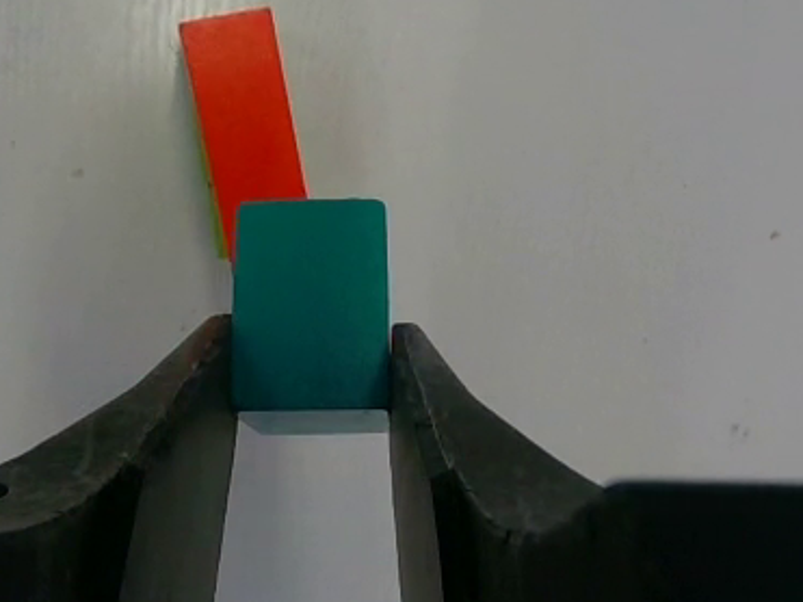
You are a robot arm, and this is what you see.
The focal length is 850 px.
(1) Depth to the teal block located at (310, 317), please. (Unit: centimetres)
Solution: 13.9 cm.
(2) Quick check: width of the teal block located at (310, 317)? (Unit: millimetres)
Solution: 25 mm.
